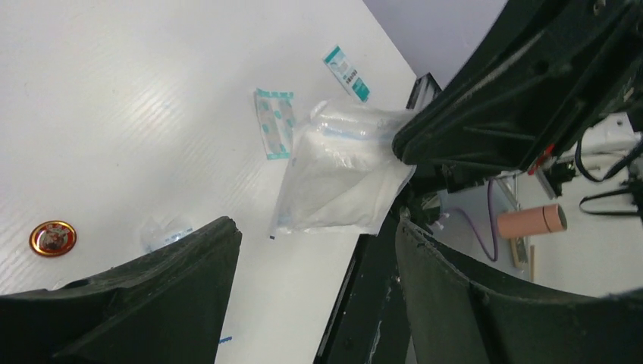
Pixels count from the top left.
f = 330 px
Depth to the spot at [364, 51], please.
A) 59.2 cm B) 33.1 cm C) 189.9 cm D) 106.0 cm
A)
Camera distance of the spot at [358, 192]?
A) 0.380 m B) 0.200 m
B)
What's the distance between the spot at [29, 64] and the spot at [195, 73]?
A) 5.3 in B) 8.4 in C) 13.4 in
A)
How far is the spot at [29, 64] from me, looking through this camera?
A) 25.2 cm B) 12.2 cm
A)
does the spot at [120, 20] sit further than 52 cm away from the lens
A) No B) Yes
A)
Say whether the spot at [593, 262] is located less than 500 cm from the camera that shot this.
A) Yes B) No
A)
